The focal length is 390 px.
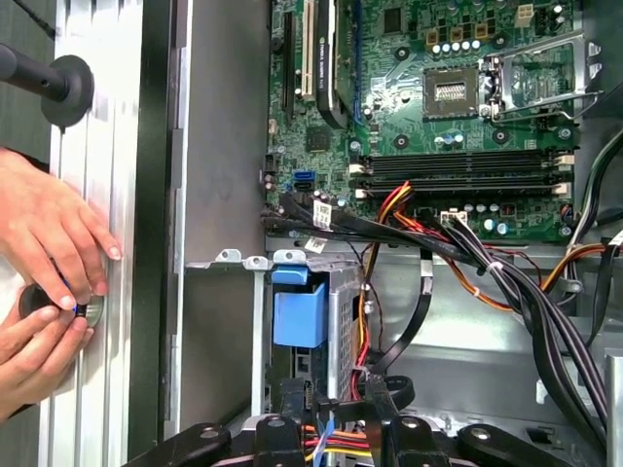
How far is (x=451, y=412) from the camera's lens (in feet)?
1.03

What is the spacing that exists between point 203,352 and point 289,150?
0.610 ft

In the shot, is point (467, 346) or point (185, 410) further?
point (467, 346)

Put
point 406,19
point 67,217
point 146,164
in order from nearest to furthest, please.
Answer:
point 146,164
point 406,19
point 67,217

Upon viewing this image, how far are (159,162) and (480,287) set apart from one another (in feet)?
0.83

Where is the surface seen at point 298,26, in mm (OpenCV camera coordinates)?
(-10, -190, 346)

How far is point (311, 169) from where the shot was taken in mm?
339

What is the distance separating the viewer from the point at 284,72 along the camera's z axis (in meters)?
0.34

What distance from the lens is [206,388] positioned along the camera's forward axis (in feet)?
0.85

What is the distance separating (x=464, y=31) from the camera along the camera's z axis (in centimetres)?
30.4

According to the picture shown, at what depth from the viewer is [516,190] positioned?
0.876 feet

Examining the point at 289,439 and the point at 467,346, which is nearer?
the point at 289,439

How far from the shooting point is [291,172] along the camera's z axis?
34.4 cm

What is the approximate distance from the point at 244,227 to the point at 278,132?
0.10 m

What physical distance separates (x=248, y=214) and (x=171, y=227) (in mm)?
125

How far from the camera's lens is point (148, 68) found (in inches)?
7.96

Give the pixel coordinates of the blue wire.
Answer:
(327, 431)

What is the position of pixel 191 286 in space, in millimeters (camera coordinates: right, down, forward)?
(-75, 31, 247)
